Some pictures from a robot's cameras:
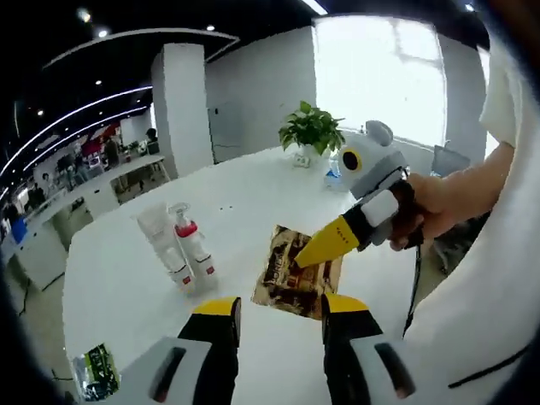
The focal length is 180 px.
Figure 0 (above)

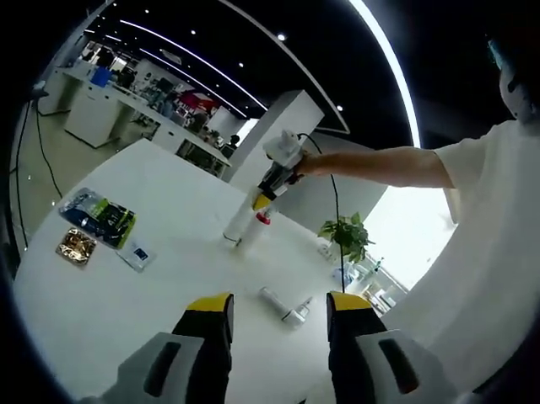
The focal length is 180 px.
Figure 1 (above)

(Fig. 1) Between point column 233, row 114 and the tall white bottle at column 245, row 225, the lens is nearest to the tall white bottle at column 245, row 225.
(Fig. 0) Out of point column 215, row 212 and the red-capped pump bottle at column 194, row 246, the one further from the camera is point column 215, row 212.
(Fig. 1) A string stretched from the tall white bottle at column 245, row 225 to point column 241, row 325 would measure 25.3 cm.
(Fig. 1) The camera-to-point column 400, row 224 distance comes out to 210.2 cm.
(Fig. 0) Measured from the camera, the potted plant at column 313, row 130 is 88.5 cm away.
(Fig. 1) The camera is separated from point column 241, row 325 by 26.0 cm.
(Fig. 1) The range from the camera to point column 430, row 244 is 171.0 cm.
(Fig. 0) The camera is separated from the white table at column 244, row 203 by 63.4 cm.
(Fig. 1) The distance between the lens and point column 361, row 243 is 110.0 cm.
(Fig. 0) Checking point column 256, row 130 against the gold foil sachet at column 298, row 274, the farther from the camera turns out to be point column 256, row 130.
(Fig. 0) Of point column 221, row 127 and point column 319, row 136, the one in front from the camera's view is point column 319, row 136.
